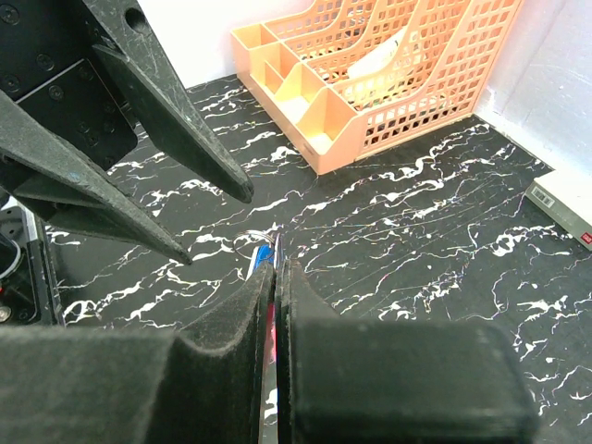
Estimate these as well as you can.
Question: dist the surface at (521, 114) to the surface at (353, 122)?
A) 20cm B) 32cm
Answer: B)

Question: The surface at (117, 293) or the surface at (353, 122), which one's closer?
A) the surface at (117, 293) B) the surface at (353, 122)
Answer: A)

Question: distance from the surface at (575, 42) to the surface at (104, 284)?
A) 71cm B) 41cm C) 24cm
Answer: A)

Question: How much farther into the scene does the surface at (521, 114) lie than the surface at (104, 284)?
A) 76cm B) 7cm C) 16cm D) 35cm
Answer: C)

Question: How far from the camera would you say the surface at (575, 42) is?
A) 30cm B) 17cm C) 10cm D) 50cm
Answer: D)

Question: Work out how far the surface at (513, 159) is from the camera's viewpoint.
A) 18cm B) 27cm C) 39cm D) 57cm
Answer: D)

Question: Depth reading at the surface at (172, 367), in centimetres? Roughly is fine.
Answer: 4cm.

